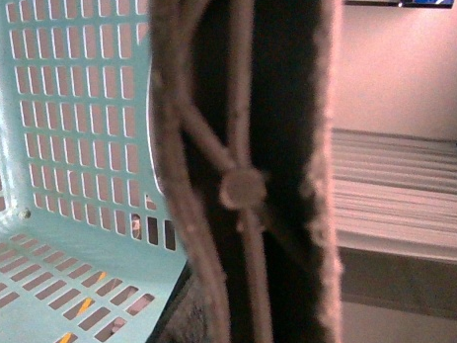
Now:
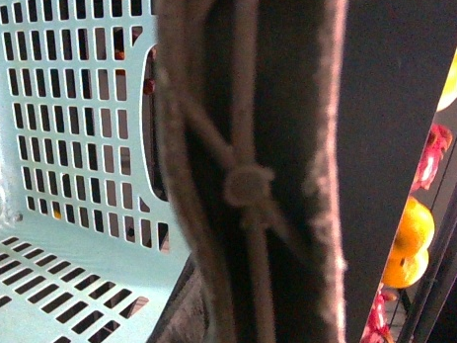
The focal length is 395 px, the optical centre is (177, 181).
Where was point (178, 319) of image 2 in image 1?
moved
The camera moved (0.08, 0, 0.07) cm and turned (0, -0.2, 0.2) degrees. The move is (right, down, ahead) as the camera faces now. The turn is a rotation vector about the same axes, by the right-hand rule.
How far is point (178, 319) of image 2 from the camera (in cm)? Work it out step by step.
In image 1: it moved, so can't triangulate
Estimated depth: about 7.0 cm
